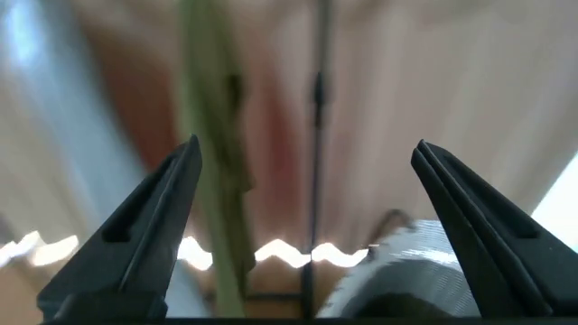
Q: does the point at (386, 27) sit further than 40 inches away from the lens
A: no
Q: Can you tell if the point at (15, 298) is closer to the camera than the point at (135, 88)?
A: no
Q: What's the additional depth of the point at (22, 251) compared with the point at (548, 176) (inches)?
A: 6.5 inches
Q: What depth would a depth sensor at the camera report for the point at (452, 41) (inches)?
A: 25.5 inches
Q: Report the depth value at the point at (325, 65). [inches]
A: 26.0 inches
